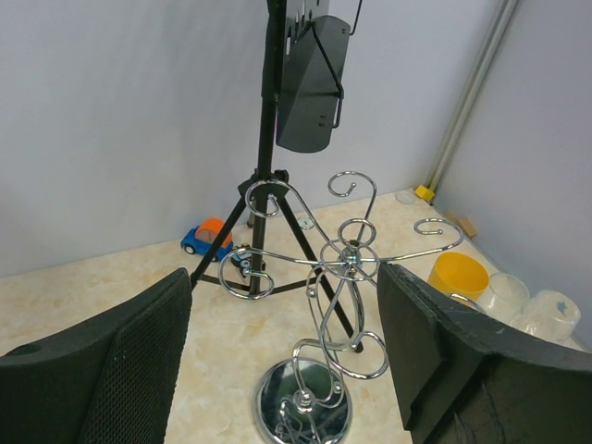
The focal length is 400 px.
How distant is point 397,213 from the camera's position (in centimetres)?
97.6

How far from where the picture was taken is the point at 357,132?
85.1 cm

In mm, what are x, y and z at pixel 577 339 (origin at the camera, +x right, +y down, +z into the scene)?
(553, 230, 786)

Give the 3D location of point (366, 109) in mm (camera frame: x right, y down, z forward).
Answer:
(144, -230, 821)

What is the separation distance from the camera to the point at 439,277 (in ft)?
1.969

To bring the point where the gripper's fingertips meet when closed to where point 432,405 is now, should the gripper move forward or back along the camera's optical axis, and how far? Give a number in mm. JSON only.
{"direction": "back", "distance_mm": 54}

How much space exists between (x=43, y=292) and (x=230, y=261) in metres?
0.329

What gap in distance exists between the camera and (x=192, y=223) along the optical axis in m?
0.811

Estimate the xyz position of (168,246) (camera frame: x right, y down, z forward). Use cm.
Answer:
(-25.6, 4.9, 79.7)

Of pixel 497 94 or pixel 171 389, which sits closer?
pixel 171 389

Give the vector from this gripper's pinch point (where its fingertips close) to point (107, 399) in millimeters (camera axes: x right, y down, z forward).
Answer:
(-34, 15, -73)

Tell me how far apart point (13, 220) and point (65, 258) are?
0.388 feet

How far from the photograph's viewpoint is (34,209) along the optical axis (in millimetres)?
644

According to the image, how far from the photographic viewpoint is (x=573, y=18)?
703mm

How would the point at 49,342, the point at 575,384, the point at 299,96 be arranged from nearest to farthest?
the point at 575,384 → the point at 49,342 → the point at 299,96

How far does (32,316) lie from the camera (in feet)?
2.112

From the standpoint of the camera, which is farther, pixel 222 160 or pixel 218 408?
pixel 222 160

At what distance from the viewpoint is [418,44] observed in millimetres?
775

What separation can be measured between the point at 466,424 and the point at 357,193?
920mm

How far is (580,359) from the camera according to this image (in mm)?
59

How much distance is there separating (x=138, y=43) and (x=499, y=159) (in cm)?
76.2

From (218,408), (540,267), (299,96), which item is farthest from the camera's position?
(540,267)

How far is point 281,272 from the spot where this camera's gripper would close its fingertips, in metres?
0.643

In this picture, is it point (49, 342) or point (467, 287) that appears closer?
point (49, 342)

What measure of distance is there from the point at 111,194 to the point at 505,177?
0.813m

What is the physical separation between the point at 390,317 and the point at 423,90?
32.47 inches

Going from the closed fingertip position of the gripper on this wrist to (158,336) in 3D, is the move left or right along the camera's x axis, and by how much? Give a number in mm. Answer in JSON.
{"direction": "left", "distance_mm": 34}
